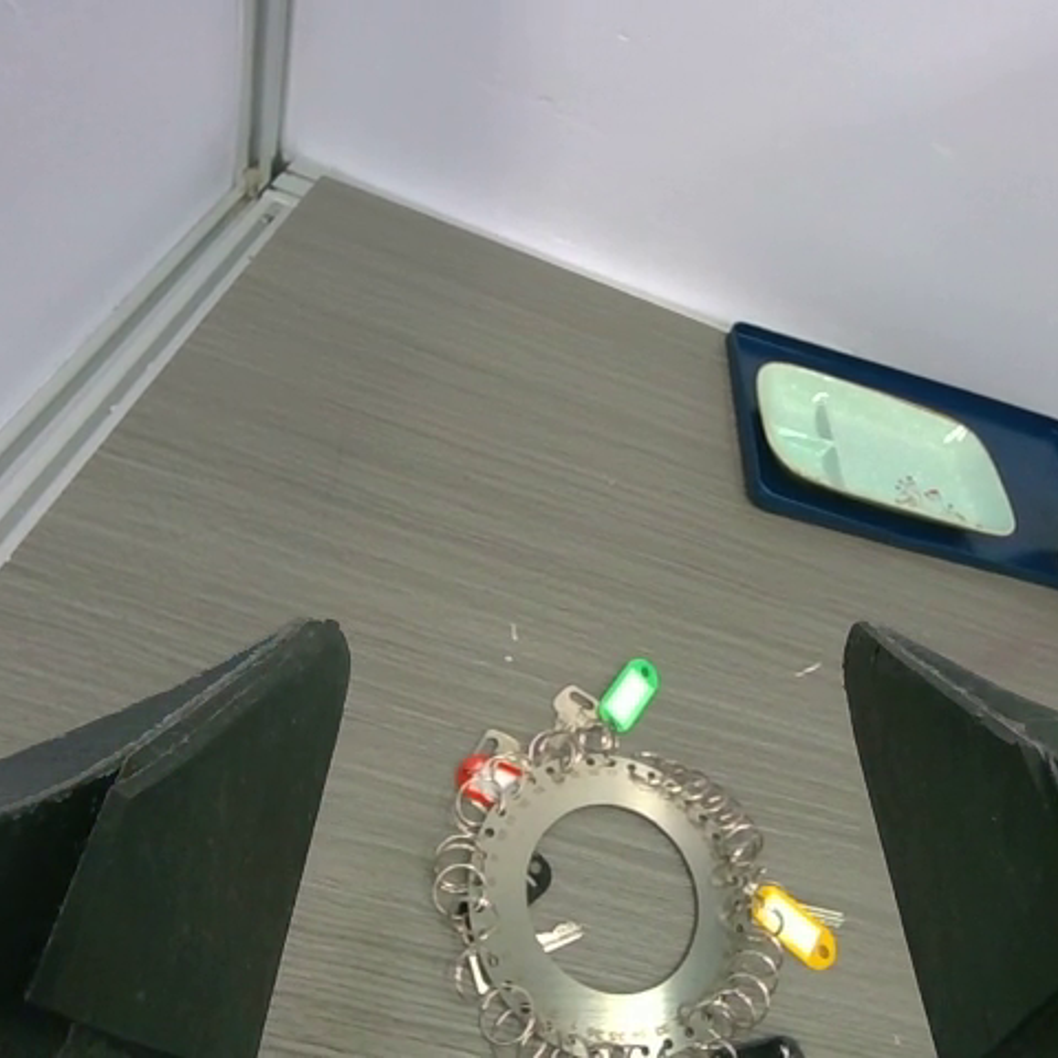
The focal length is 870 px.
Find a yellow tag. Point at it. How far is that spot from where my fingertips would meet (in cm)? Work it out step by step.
Where the fingertips would meet: pixel (595, 640), depth: about 14.9 cm
Yellow tag: pixel (781, 915), depth: about 41.9 cm
Forward = object depth - fingertip depth = 41.9 - 14.9 = 27.0 cm
Right of the fingertips: about 8.4 cm
Down from the fingertips: about 16.8 cm
Straight-line distance = sqrt(forward^2 + right^2 + down^2) = sqrt(27.0^2 + 8.4^2 + 16.8^2) = 32.9 cm
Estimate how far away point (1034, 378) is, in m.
0.78
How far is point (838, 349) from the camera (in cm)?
78.2
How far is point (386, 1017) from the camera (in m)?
0.34
